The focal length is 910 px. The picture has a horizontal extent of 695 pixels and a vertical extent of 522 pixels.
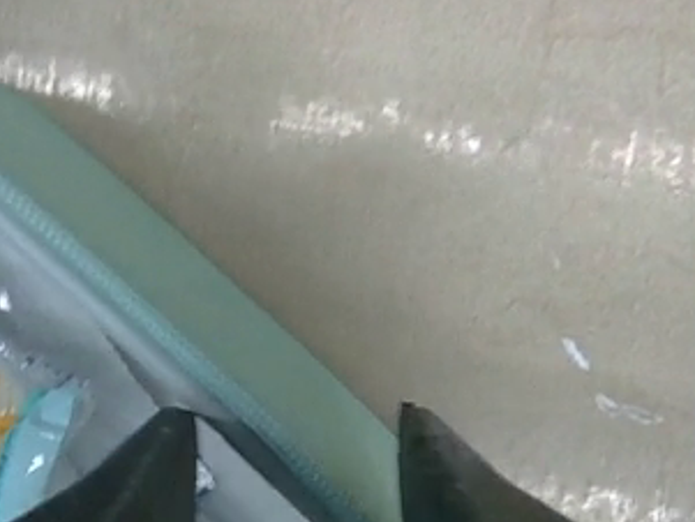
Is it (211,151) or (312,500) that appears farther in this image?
(211,151)

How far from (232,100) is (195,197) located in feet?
0.080

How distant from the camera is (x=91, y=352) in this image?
0.196 metres

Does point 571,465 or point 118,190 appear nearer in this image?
point 118,190

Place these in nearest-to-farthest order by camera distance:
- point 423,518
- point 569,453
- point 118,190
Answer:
point 423,518 < point 118,190 < point 569,453

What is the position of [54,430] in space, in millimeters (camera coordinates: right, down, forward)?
(-60, 35, 182)

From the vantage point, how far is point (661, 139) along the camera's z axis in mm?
216

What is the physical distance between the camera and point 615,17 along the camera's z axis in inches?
8.42

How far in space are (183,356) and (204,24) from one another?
0.104m

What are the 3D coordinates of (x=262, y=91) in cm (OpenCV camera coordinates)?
(-2.0, -3.9, 21.5)

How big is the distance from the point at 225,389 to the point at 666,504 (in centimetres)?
13.7

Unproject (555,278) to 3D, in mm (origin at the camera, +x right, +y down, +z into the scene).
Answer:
(49, 4, 219)

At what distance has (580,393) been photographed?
0.726 ft

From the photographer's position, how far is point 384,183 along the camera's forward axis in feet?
0.712

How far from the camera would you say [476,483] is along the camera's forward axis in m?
0.105

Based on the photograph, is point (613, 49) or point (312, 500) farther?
point (613, 49)

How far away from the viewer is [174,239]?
0.208 metres

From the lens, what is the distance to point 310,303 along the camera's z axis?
219mm

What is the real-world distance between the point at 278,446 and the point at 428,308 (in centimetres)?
9.1

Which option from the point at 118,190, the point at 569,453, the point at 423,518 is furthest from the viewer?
the point at 569,453

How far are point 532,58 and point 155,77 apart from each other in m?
0.088

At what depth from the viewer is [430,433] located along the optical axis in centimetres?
12.9

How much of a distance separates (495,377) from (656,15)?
9.1 cm
